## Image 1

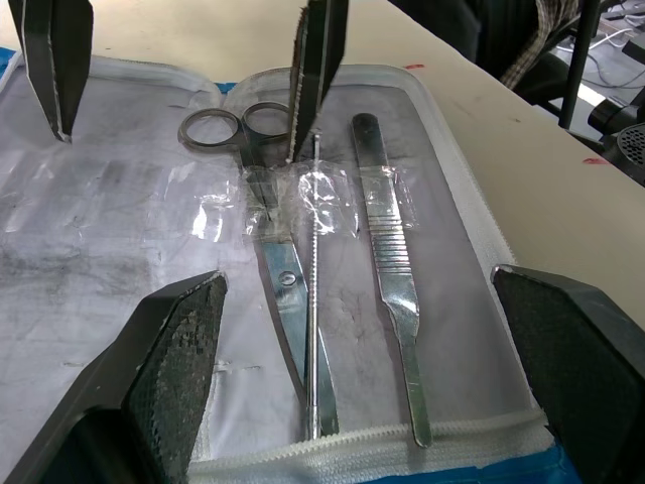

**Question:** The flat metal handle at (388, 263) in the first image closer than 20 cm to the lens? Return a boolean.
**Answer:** True

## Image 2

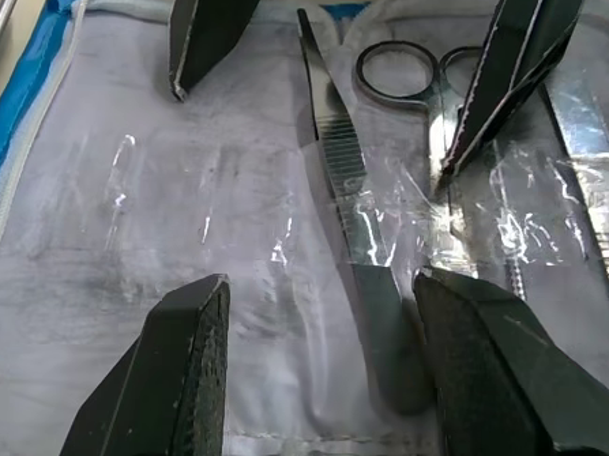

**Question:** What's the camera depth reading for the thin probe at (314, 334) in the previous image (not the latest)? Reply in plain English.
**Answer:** About 9.5 cm from the camera.

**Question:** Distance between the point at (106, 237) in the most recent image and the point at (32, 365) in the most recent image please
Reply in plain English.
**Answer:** Roughly 3.1 cm in a straight line.

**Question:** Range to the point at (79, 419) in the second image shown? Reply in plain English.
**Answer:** The camera is 6.1 cm from the point at (79, 419) in the second image shown.

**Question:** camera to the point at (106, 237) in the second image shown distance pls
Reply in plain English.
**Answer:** It's 11.6 cm away.

